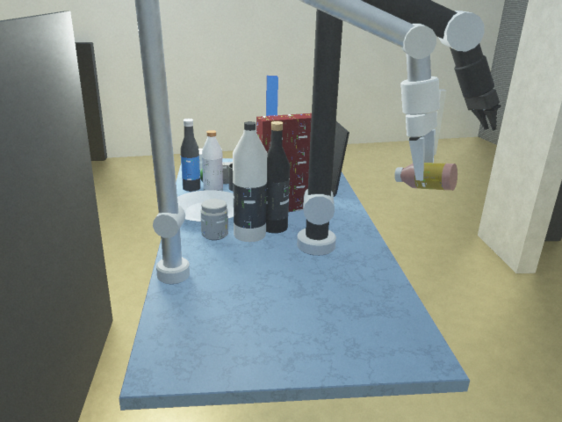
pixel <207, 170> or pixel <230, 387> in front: Pixel <230, 387>
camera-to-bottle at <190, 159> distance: 1.57 m
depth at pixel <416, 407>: 1.79 m
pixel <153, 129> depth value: 0.98 m
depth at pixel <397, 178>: 1.01 m
